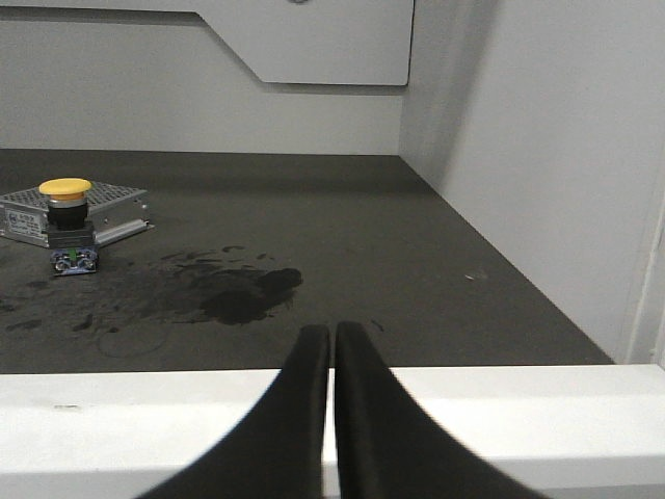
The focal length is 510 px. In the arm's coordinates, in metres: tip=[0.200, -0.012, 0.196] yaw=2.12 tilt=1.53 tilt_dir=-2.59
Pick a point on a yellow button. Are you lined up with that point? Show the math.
Yellow button: at (65, 204)
Spot straight below the gripper: below the picture
Error right in the picture ~ -0.209 m
Error up in the picture ~ 0.294 m
Picture right, in the arm's axes = (cos(yaw), sin(yaw)) = (cos(2.12), sin(2.12)) = (-0.522, 0.853)
Picture up, in the arm's axes = (-sin(yaw), cos(yaw)) = (-0.853, -0.522)
Move = error right * picture right + error up * picture up = -0.209 * (-0.522, 0.853) + 0.294 * (-0.853, -0.522) = (-0.142, -0.332) m
Target = tip + move = (0.200, -0.012) + (-0.142, -0.332) = (0.058, -0.344) m
Distance to move = sqrt((-0.142)**2 + (-0.332)**2) = 0.361 m
Lined up (within 0.02 m)? 0.361 >= 0.02, so no
